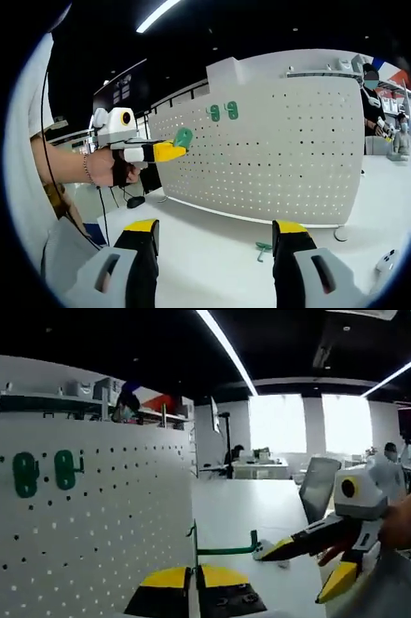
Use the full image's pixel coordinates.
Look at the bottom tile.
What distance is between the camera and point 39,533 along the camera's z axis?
0.141 m

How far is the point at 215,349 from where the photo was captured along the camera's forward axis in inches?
125.00

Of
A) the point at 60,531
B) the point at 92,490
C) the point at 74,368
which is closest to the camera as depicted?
the point at 60,531

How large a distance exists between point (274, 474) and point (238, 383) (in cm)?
276.3

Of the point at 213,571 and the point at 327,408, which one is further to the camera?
the point at 327,408

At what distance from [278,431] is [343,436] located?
6.826ft

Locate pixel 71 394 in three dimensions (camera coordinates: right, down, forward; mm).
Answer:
(-1767, -957, 2076)

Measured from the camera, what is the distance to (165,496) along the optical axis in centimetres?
37.8

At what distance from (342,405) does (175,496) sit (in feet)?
20.467

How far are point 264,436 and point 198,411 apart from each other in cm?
197.7

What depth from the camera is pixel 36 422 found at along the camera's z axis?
144 mm

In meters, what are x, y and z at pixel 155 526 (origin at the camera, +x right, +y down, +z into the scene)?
(-0.091, 0.116, 0.346)

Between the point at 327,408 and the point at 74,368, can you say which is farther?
the point at 327,408

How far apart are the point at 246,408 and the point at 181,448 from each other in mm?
5402

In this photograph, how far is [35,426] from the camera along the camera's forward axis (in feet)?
0.468

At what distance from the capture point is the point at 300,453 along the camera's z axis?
511.0 centimetres

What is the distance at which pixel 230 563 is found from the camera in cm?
51.9

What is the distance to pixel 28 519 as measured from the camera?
0.131m

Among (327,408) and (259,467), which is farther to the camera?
(327,408)

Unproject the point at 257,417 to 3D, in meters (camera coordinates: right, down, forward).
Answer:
(1.498, -1.333, 5.403)

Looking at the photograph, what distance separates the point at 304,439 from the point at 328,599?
571.0 cm

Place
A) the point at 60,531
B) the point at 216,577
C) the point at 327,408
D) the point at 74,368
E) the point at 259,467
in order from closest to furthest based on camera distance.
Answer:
the point at 216,577 < the point at 60,531 < the point at 74,368 < the point at 259,467 < the point at 327,408

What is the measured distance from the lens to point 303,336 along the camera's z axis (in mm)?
2646
